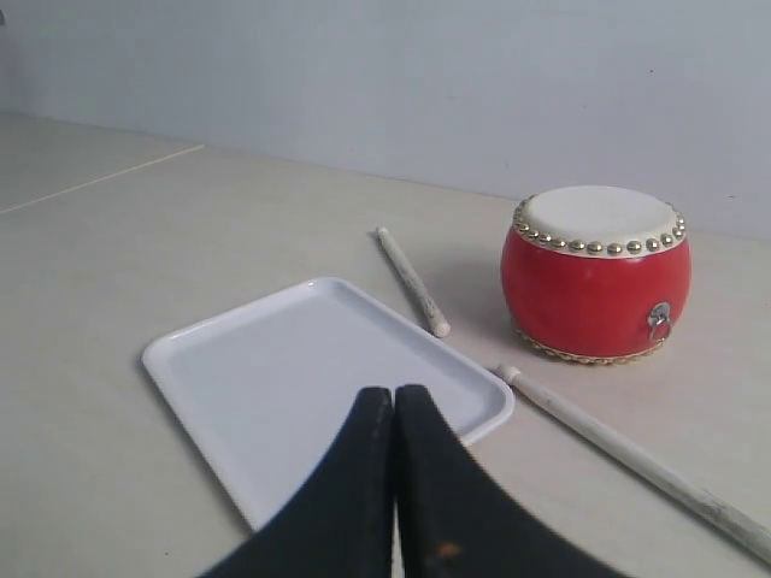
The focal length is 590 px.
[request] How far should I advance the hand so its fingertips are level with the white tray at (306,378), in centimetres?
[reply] Looking down the gripper's axis, the fingertips are behind the white tray at (306,378) by 30.1 centimetres.
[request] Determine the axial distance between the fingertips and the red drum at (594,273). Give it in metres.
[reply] The axial distance from the jaws to the red drum at (594,273) is 0.280 metres.
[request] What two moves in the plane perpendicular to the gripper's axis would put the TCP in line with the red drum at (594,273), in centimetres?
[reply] The in-plane displacement from the gripper axis to the red drum at (594,273) amounts to 14.7 centimetres to the right and 7.5 centimetres down.
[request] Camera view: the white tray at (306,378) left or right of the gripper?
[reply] With the gripper as reference, the white tray at (306,378) sits to the left.
